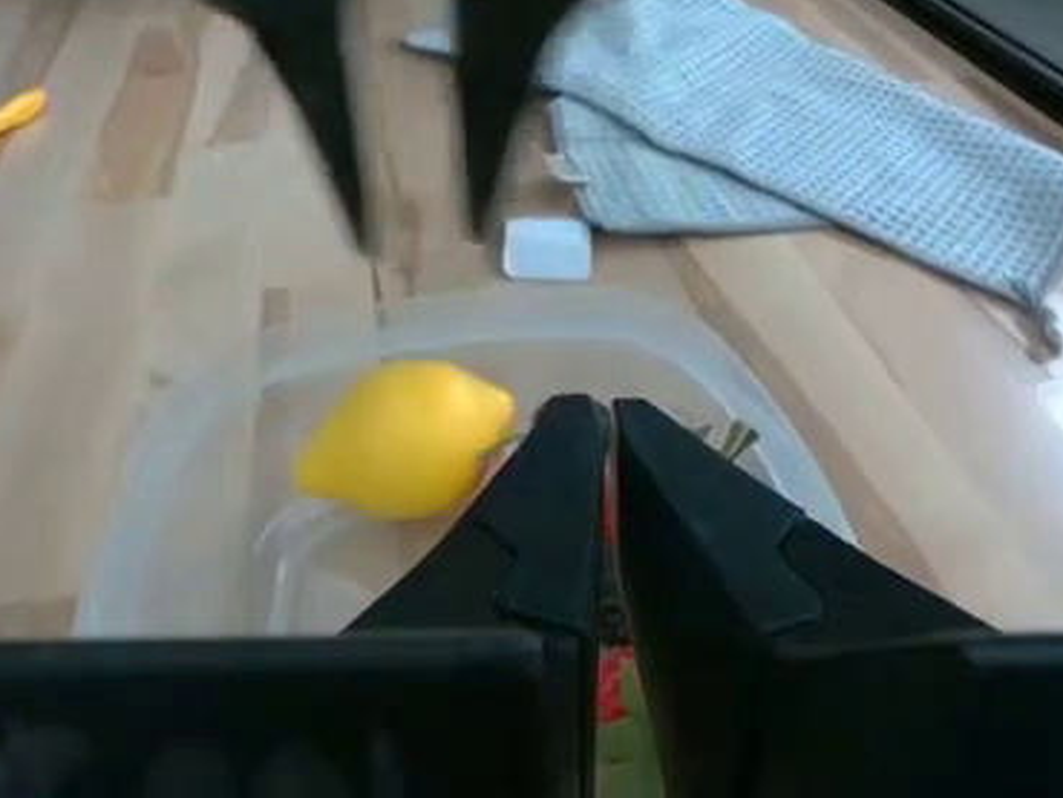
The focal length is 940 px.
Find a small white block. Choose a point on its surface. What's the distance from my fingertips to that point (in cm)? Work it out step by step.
Where the fingertips would meet: pixel (625, 435), depth: about 10.9 cm
Small white block: pixel (545, 240), depth: about 39.9 cm
Forward = object depth - fingertip depth = 39.9 - 10.9 = 29.0 cm
Right of the fingertips: about -0.5 cm
Down from the fingertips: about -3.3 cm
Distance = sqrt(forward^2 + right^2 + down^2) = sqrt(29.0^2 + (-0.5)^2 + (-3.3)^2) = 29.2 cm
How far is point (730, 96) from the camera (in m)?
0.505
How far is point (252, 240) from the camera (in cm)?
40.3
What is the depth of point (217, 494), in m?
0.288
